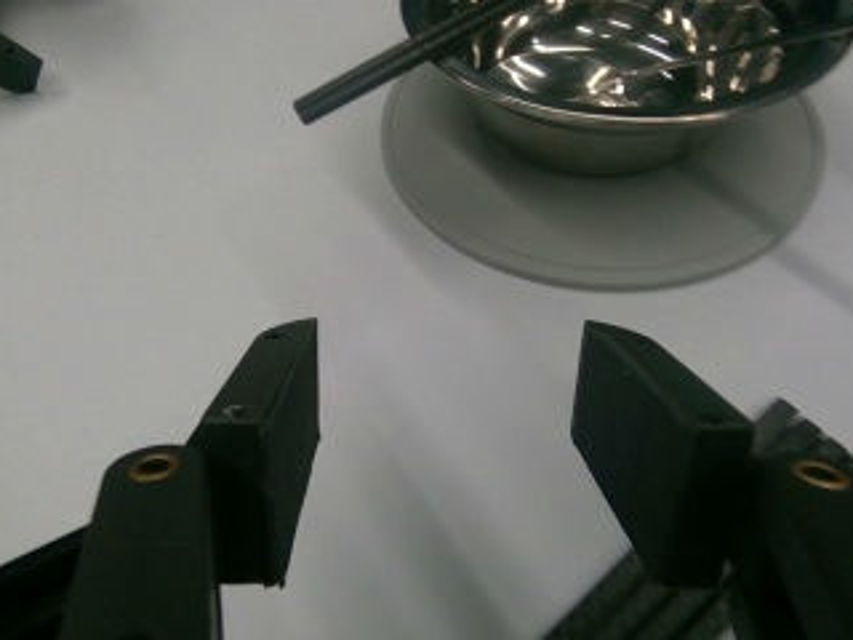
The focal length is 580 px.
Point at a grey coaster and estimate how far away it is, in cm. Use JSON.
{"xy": [651, 230], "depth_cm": 18.8}
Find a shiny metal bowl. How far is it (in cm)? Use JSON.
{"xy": [601, 121], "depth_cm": 15.1}
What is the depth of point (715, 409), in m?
0.072
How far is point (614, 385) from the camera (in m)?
0.088
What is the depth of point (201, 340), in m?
0.186
